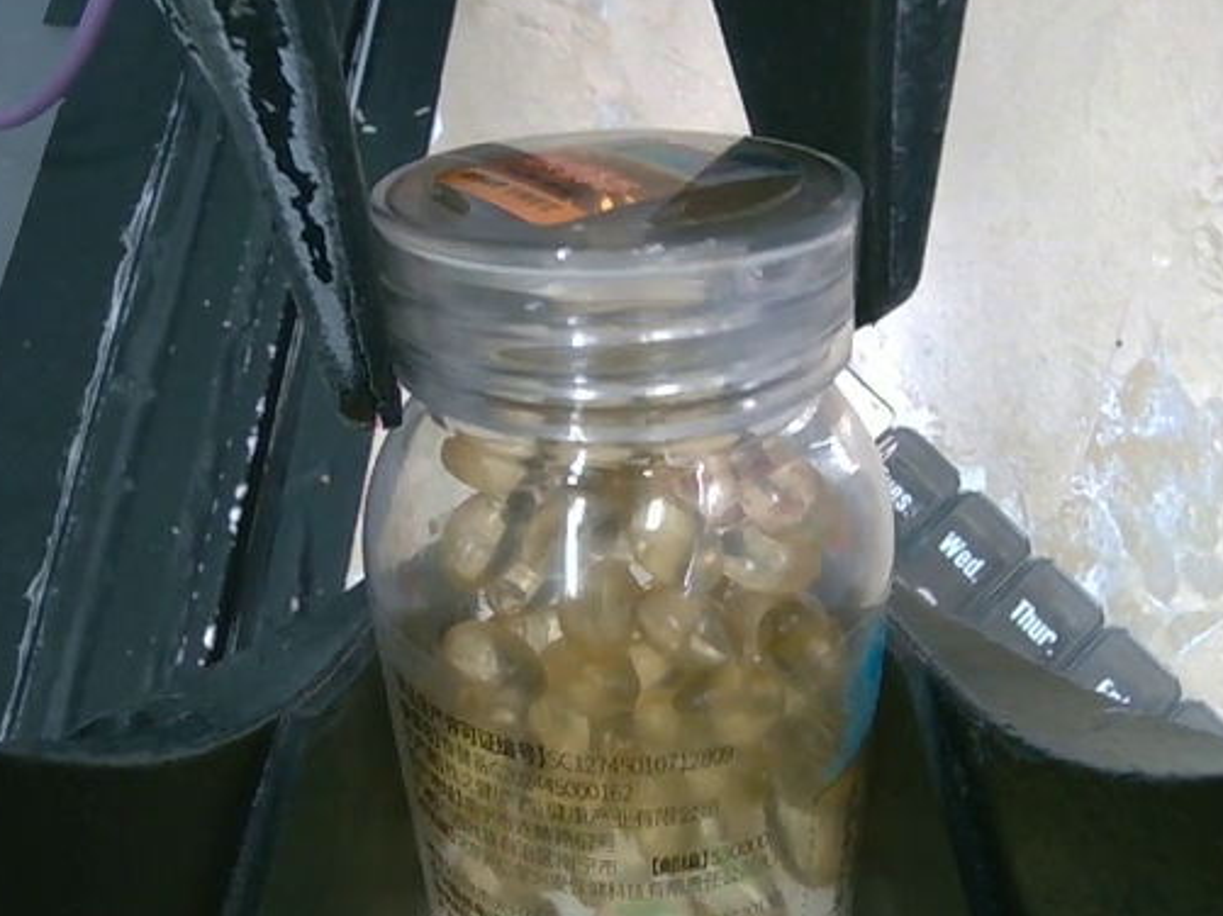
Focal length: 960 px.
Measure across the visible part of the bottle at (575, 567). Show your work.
True size: about 5.0 cm
Edge pixels: (369, 567), (890, 567)
Size in pixels = 890 - 369 = 521 px
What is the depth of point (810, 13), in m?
0.08
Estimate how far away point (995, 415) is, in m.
0.32
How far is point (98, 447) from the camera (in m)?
0.34
